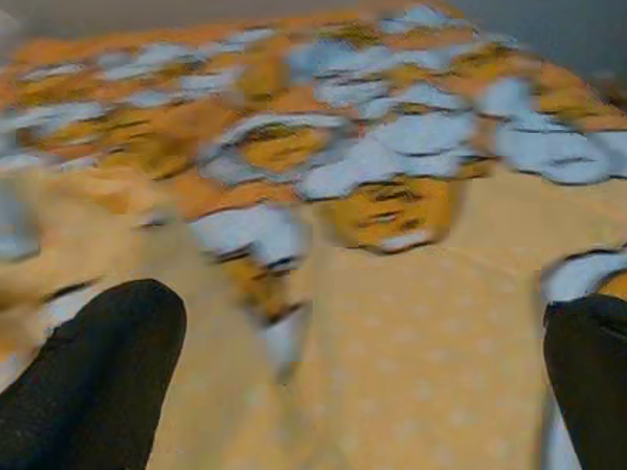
Looking through the camera, the surface at (620,402) is about 8 centimetres away.
The straight-line distance between the surface at (117,110) and the surface at (576,352) is 84 centimetres.
The camera's distance to the surface at (216,273) comes out to 38 centimetres.
The surface at (174,456) lies at roughly 27 centimetres from the camera.
From the lens, the surface at (52,370) is about 7 centimetres away.
The camera's distance to the surface at (117,110) comes out to 84 centimetres.
Of the surface at (576,352) and the surface at (56,112), the more remote from the camera is the surface at (56,112).
